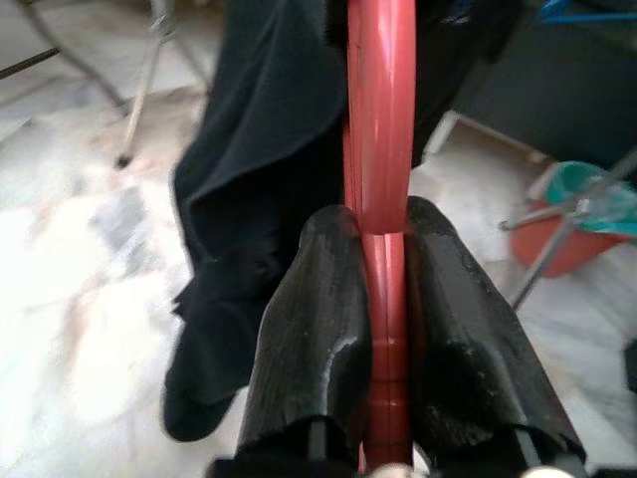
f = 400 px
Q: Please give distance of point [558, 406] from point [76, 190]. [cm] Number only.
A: 114
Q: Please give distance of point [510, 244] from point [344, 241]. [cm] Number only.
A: 120
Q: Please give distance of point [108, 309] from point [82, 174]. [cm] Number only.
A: 41
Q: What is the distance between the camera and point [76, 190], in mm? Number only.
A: 991
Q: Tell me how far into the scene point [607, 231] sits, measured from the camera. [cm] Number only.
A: 88
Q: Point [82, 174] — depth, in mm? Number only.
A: 1026
